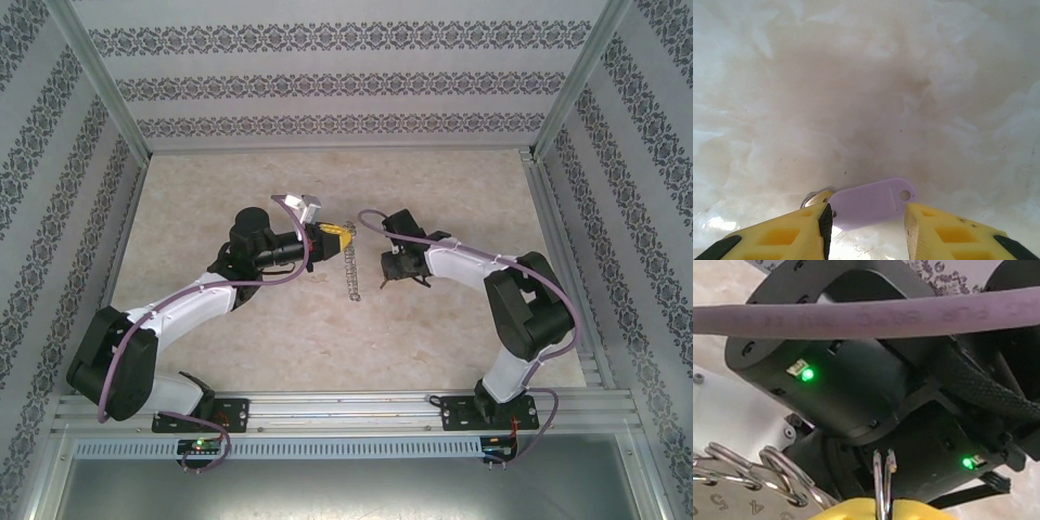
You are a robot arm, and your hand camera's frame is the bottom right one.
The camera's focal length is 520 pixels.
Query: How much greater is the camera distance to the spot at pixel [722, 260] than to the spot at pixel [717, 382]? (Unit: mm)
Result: ~387 millimeters.
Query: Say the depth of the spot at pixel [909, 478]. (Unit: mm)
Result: ~219 millimeters.
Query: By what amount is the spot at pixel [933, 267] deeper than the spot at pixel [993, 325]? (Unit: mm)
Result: ~561 millimeters.
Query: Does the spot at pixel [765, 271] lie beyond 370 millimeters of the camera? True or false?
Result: True.
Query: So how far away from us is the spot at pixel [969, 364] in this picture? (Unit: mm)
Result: ~180 millimeters.
